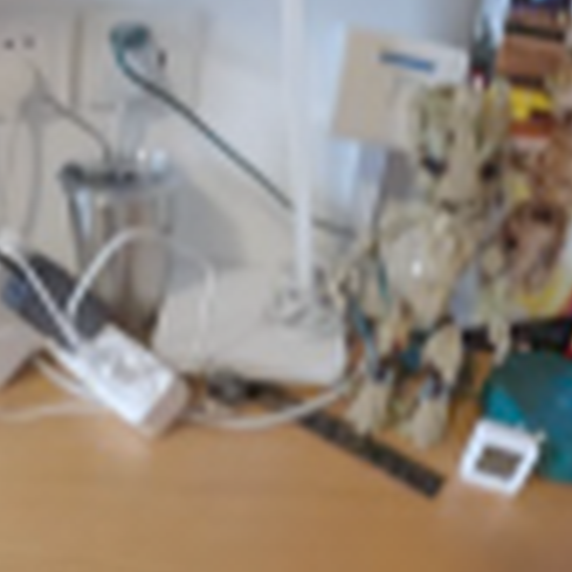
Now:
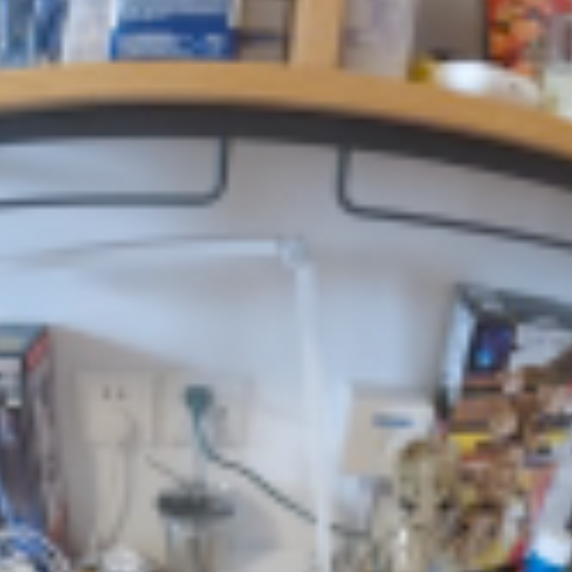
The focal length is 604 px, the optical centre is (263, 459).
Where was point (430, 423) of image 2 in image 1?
[464, 73]
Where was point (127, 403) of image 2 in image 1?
[35, 53]
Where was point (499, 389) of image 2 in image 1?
[560, 36]
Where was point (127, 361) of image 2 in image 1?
[38, 0]
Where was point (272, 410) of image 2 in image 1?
[235, 55]
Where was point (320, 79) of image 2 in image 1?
out of view
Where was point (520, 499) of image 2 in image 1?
out of view
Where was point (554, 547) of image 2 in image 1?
out of view
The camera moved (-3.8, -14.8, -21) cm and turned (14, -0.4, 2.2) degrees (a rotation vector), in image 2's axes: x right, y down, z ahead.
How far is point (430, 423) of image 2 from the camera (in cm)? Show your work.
In image 1: (464, 73)
Lens distortion: too large to triangulate
Depth ≈ 60.8 cm
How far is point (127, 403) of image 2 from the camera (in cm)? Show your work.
In image 1: (35, 53)
Lens distortion: too large to triangulate
Depth ≈ 63.5 cm
